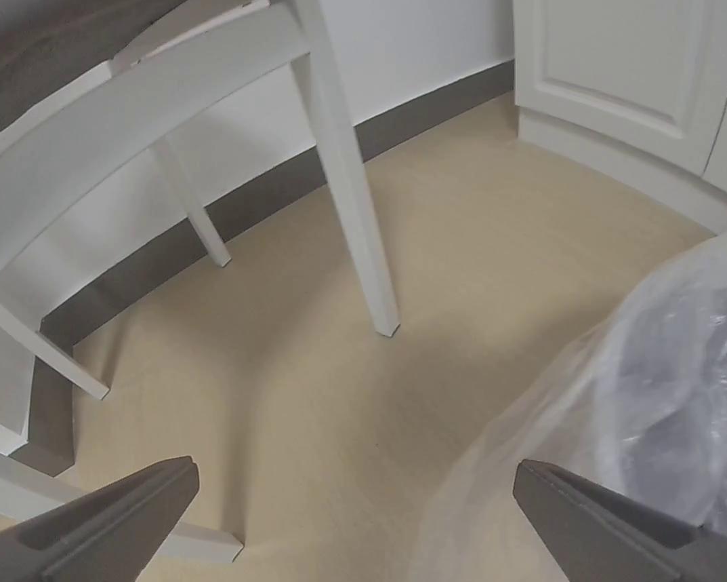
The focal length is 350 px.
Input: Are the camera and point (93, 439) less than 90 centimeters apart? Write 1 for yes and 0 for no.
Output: 1
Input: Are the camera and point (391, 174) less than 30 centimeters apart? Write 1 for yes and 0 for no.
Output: 0
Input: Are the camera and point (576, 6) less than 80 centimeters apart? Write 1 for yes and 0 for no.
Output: 1
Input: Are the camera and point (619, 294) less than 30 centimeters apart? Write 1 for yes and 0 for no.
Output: 0
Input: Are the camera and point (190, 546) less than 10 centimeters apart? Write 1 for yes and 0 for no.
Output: 0
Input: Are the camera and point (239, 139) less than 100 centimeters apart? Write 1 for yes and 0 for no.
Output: 1
